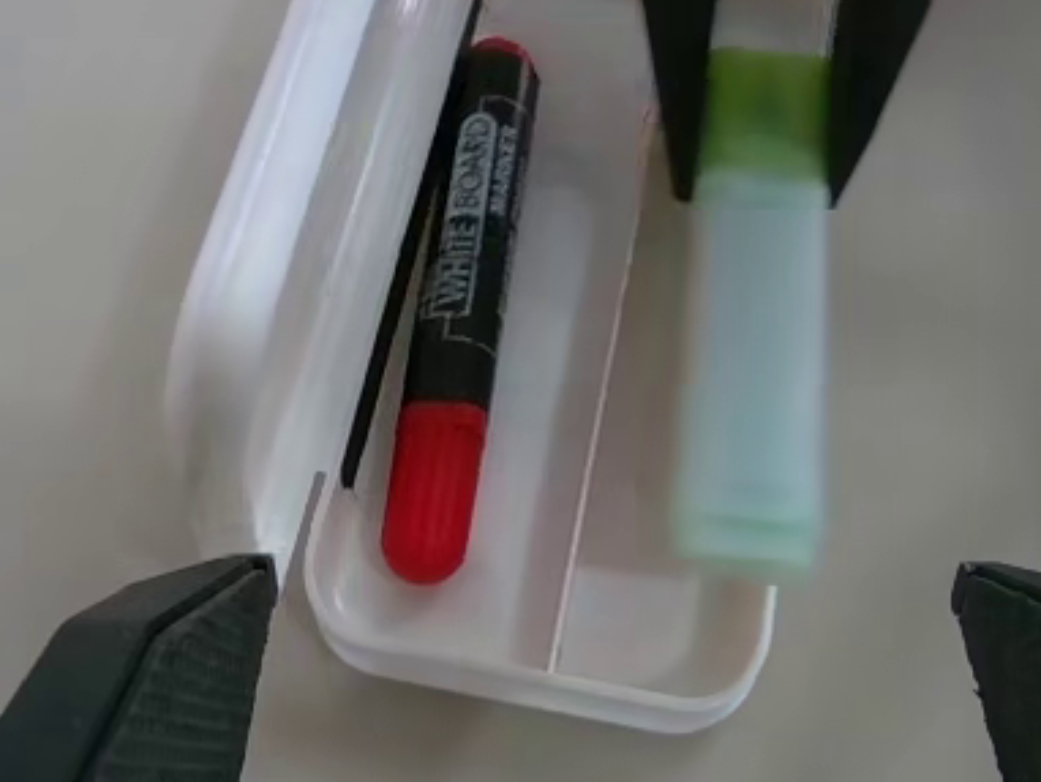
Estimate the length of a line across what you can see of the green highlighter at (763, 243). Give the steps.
Actual span ≈ 9.7 cm
Edges: (744, 572), (775, 52)
Span in pixels = √((775 - 744)² + (572 - 52)²) = 521 px
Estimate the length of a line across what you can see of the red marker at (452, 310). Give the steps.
Actual span ≈ 1.7 cm
Edges: (419, 305), (502, 318)
Span in pixels = √((502 - 419)² + (318 - 305)²) = 84 px
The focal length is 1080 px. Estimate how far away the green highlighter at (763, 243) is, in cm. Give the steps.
Distance = focal length × actual span / span in pixels = 1080 × 9.7 / 521 = 20.1 cm
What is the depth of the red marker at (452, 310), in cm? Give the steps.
Distance = focal length × actual span / span in pixels = 1080 × 1.7 / 84 = 21.9 cm
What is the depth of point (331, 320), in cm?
23.1
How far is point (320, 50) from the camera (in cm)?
12.8
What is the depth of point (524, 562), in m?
0.212
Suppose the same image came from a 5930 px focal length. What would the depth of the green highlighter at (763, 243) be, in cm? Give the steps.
Distance = focal length × actual span / span in pixels = 5930 × 9.7 / 521 = 110.4 cm
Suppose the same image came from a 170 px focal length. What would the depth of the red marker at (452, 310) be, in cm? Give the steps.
Distance = focal length × actual span / span in pixels = 170 × 1.7 / 84 = 3.4 cm
